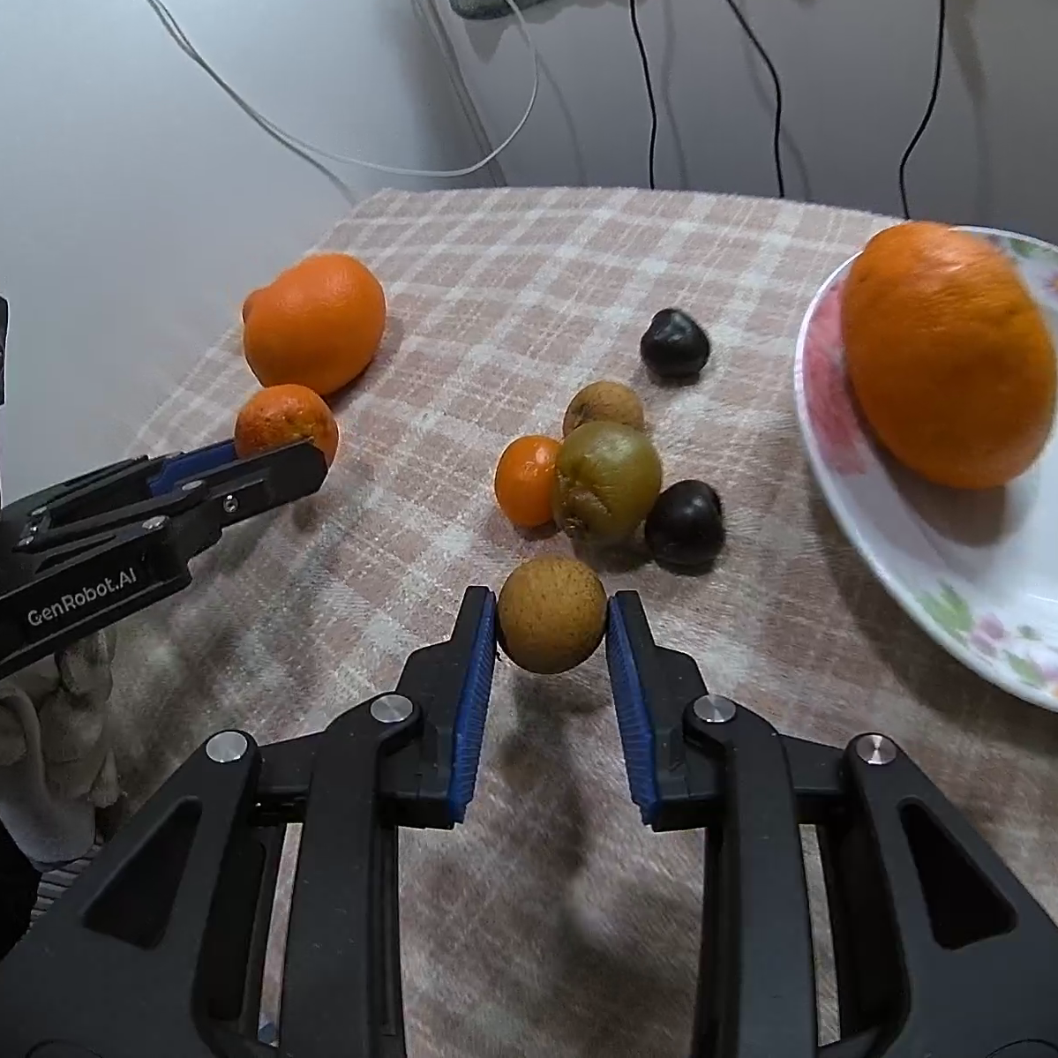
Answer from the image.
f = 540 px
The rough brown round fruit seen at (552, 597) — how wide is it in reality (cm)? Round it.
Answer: 2 cm
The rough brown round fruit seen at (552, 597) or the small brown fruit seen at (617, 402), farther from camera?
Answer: the small brown fruit
